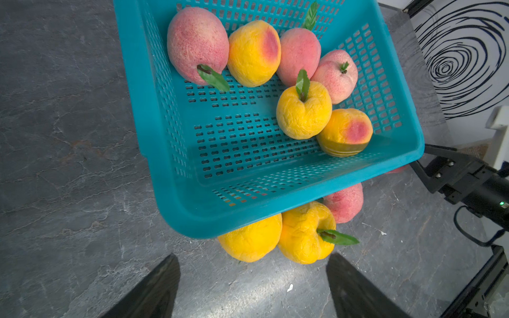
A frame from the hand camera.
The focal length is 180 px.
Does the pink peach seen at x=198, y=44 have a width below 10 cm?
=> Yep.
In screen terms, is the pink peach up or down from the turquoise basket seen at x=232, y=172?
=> Up.
